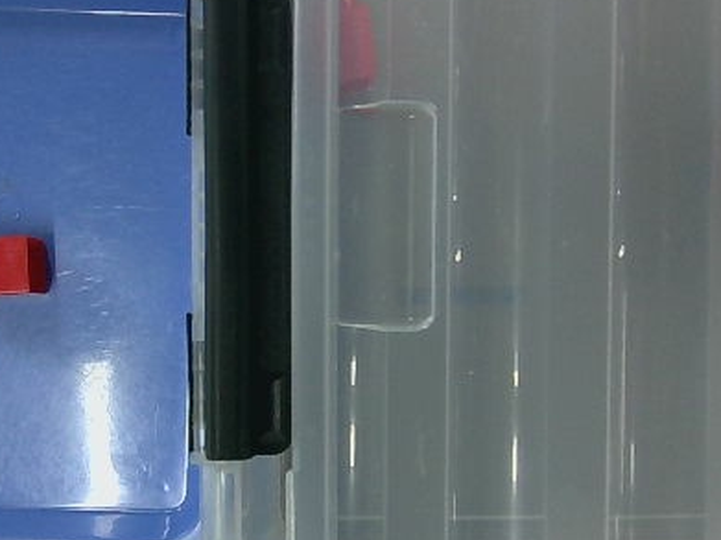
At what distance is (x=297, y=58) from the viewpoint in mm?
323

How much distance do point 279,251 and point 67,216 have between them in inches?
8.33

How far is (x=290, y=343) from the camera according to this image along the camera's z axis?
1.049ft

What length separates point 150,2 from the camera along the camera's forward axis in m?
0.481

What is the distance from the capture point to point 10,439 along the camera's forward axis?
472mm

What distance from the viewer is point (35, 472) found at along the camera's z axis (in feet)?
1.551

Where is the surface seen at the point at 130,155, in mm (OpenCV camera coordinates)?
(-131, -65, 483)

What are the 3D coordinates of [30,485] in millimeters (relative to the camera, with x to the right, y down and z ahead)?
(-189, 124, 472)

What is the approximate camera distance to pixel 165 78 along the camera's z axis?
19.13 inches

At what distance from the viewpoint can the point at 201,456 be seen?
31.5cm

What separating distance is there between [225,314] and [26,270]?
0.191 metres

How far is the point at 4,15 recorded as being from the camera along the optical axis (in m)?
0.481

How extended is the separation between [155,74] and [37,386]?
0.190 m

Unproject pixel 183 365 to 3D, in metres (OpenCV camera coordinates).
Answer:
(-0.101, 0.055, 0.479)

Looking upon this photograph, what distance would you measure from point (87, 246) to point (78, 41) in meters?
0.116

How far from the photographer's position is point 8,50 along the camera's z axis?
0.481m
